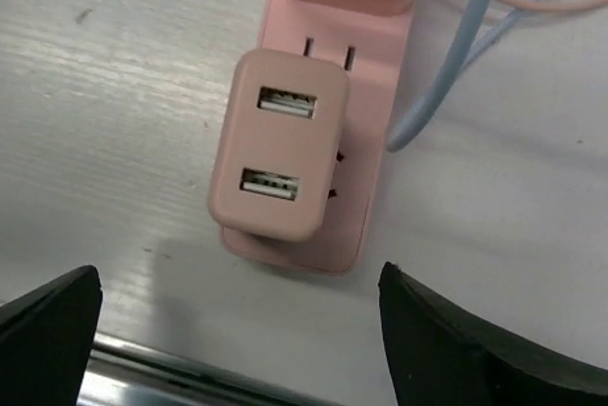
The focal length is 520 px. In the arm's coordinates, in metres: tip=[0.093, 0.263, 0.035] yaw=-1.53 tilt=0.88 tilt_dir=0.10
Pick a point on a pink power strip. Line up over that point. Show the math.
Pink power strip: pixel (366, 42)
Spot straight below the gripper: (248, 271)
Error right in the image ~ 0.037 m
Error up in the image ~ 0.070 m
Image right, in the arm's axes = (cos(yaw), sin(yaw)) = (cos(-1.53), sin(-1.53)) = (0.041, -0.999)
Image up, in the arm's axes = (-sin(yaw), cos(yaw)) = (0.999, 0.041)
Move = error right * image right + error up * image up = 0.037 * (0.041, -0.999) + 0.070 * (0.999, 0.041) = (0.071, -0.034) m
New position = tip + move = (0.093, 0.263) + (0.071, -0.034) = (0.164, 0.229) m
Distance to move = sqrt(0.071**2 + (-0.034)**2) = 0.079 m
Lined up before the move (within 0.02 m)? 0.079 >= 0.02, so no
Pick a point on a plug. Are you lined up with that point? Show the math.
Plug: pixel (280, 133)
Spot straight below the gripper: (248, 271)
Error right in the image ~ 0.014 m
Error up in the image ~ 0.036 m
Image right, in the arm's axes = (cos(yaw), sin(yaw)) = (cos(-1.53), sin(-1.53)) = (0.041, -0.999)
Image up, in the arm's axes = (-sin(yaw), cos(yaw)) = (0.999, 0.041)
Move = error right * image right + error up * image up = 0.014 * (0.041, -0.999) + 0.036 * (0.999, 0.041) = (0.037, -0.013) m
New position = tip + move = (0.093, 0.263) + (0.037, -0.013) = (0.130, 0.250) m
Distance to move = sqrt(0.037**2 + (-0.013)**2) = 0.039 m
Lined up (within 0.02 m)? 0.039 >= 0.02, so no
